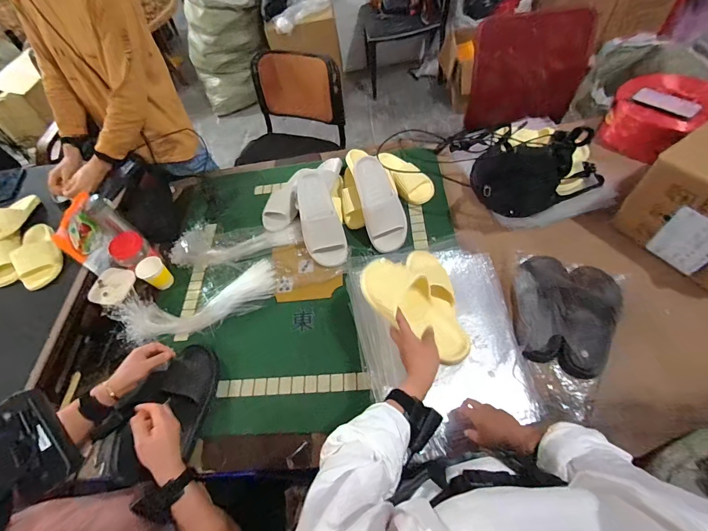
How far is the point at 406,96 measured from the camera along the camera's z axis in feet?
6.659

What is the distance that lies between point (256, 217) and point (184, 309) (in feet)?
1.133

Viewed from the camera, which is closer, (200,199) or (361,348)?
(361,348)

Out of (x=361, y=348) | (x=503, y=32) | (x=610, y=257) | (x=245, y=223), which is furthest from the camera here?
(x=503, y=32)

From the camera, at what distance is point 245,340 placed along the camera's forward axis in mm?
862

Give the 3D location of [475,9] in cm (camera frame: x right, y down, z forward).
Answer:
(65.0, -137.2, 185.6)

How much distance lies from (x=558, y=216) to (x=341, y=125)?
3.054 feet

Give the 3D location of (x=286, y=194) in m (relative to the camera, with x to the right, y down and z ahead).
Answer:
(-0.198, -0.208, 1.021)

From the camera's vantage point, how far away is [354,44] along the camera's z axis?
6.890 feet

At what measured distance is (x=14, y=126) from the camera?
1868 millimetres

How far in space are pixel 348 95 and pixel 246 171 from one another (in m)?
1.330

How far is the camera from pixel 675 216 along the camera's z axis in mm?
735

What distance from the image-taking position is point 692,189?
27.13 inches

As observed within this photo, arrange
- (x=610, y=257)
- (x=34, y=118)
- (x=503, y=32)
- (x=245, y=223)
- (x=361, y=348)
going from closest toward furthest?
(x=361, y=348) → (x=610, y=257) → (x=245, y=223) → (x=503, y=32) → (x=34, y=118)

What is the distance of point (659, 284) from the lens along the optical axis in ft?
2.697

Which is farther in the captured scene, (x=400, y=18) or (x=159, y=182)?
(x=400, y=18)

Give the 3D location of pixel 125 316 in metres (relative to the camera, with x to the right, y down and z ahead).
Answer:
(-0.584, 0.132, 0.886)

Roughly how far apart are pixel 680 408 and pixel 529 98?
3.721 ft

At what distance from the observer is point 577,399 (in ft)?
2.299

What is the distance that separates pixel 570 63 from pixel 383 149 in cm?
73.1

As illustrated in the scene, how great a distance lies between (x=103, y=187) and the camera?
1.043 metres

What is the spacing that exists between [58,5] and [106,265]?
0.640 metres

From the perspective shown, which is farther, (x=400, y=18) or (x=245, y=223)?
(x=400, y=18)
